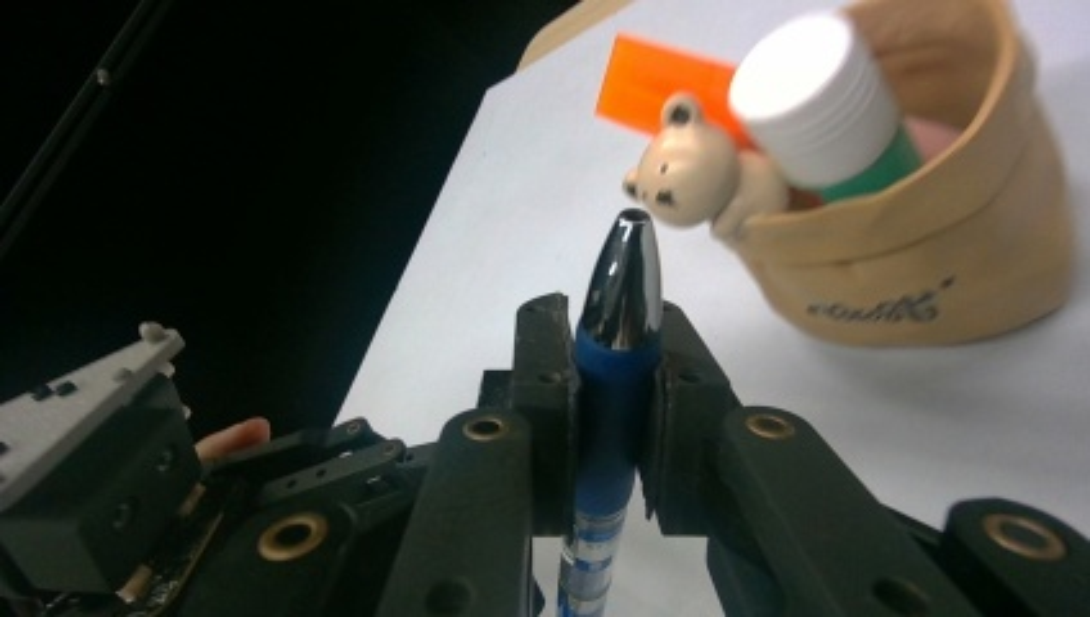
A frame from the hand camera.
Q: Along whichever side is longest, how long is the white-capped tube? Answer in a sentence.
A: Measured end to end, the white-capped tube is approximately 3.5 centimeters.
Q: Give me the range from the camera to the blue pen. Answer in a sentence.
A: The depth at the blue pen is 8.3 centimeters.
